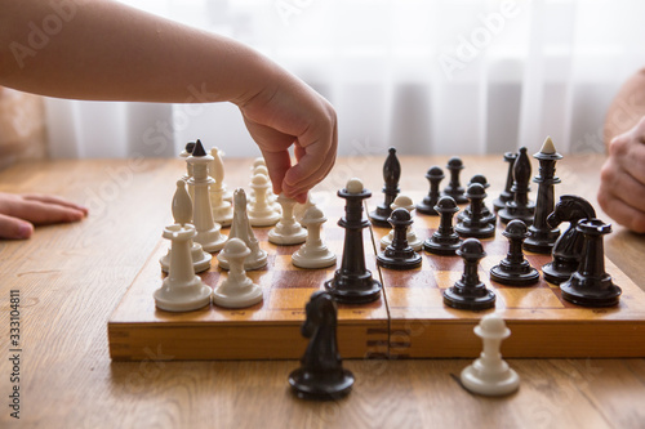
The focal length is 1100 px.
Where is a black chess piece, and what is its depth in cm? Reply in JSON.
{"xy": [354, 253], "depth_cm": 62.3}
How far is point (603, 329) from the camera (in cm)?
58.4
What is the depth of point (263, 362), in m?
0.578
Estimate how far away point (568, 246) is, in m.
0.651
